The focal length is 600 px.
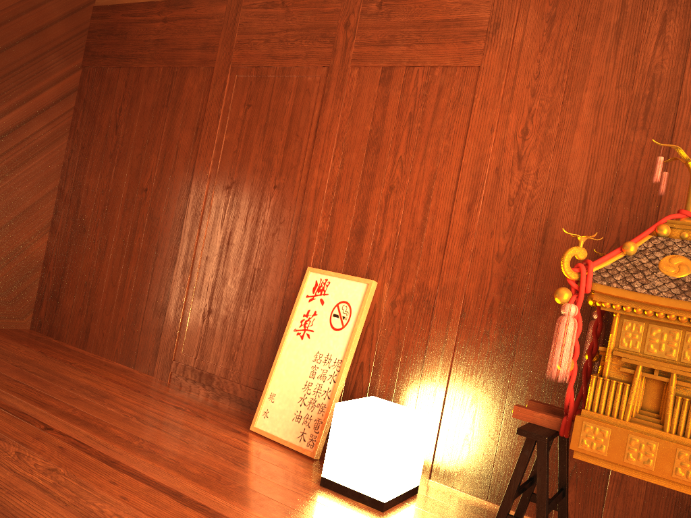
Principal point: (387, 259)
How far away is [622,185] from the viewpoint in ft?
7.41

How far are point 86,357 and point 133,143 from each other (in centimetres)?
132

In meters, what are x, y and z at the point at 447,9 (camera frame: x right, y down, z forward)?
(0.27, -1.13, 2.69)

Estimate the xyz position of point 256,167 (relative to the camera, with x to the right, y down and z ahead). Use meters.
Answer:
(-0.70, -0.49, 3.17)

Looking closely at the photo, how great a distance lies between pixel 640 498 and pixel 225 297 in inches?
84.8

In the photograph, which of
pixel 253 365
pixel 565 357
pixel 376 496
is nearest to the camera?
pixel 565 357

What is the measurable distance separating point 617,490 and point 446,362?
79 centimetres

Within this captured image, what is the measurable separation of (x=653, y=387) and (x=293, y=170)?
198 centimetres

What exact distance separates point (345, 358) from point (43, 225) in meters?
2.58

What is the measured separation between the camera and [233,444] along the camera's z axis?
2509 mm

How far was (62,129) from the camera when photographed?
3.96 m

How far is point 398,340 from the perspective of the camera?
2.65 metres

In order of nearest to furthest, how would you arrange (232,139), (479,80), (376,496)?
(376,496) < (479,80) < (232,139)

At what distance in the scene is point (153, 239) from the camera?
3.49m

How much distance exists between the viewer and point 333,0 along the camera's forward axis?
3020 mm

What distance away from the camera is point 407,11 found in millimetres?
2795

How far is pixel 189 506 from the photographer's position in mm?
1875

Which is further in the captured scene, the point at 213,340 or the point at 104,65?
the point at 104,65

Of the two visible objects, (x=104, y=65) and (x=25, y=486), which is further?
(x=104, y=65)

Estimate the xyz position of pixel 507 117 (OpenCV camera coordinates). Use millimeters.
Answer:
(505, -598, 2512)

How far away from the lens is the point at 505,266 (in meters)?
2.45

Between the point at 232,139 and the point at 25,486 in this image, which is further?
the point at 232,139

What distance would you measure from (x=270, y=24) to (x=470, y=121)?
134 cm
